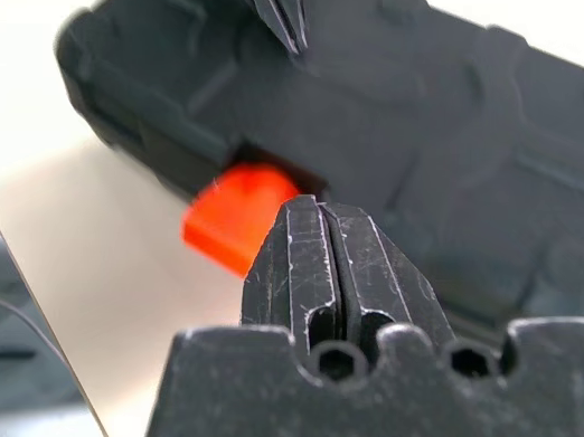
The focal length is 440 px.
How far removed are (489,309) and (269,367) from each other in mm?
109

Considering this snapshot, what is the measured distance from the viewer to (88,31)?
179 millimetres

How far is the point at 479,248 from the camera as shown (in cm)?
14.0

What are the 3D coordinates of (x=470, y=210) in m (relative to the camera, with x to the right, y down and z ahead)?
(0.058, -0.003, 0.144)

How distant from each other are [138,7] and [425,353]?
18.9 cm

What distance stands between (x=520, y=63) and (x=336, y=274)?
0.523 feet

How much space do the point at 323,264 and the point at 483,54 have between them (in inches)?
6.06

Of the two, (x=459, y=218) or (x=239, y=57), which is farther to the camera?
(x=239, y=57)

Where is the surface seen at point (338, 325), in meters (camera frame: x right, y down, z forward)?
(0.007, 0.015, 0.063)

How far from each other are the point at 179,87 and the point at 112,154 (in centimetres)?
7.2

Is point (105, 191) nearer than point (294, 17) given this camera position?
No

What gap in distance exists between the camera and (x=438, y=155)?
0.153 meters

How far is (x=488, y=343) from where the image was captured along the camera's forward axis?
144 millimetres

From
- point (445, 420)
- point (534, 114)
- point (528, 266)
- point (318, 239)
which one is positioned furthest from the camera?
point (534, 114)

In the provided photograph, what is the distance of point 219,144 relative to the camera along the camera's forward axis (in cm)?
15.5

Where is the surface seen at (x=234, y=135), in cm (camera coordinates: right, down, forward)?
(-2.0, -2.9, 15.5)

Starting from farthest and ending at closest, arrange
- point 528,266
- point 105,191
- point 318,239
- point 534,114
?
point 105,191, point 534,114, point 528,266, point 318,239

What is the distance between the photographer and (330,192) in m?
0.144

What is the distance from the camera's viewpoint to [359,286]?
65 mm

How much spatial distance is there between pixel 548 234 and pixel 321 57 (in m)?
0.104

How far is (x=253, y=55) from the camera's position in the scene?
173 millimetres

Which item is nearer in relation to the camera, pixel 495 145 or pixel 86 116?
pixel 495 145

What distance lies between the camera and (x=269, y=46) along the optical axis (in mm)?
175
